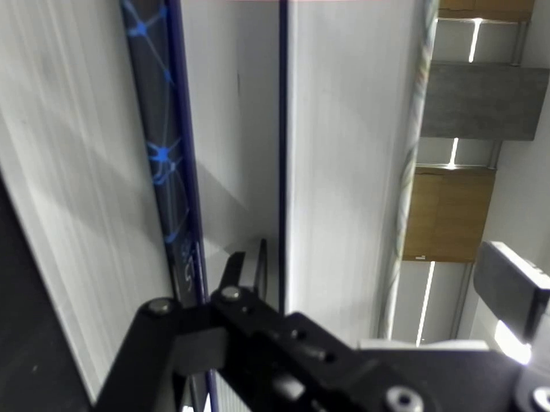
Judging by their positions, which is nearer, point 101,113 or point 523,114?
point 101,113

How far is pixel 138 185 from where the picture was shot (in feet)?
0.396

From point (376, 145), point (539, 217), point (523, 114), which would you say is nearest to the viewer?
point (376, 145)

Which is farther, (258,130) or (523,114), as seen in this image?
(523,114)

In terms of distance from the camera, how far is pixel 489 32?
3.697m

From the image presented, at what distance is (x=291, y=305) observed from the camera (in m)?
0.145

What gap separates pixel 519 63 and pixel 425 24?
169.13 inches

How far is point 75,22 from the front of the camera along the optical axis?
9.8 centimetres

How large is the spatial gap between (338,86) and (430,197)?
414.9 centimetres

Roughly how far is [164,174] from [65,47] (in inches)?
1.59

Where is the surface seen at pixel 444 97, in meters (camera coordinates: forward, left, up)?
(3.232, -1.425, 0.913)

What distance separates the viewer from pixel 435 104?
325.4cm

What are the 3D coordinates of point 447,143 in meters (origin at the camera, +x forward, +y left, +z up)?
(3.986, -1.787, 0.651)

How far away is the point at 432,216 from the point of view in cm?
400.7

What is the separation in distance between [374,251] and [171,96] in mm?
85

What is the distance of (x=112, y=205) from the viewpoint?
0.127 metres

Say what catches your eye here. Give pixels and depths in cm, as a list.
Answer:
- blue book (160, 155): 11.5 cm
- dark book (82, 188): 12.5 cm
- white book (344, 161): 12.2 cm

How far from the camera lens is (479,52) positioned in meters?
3.768
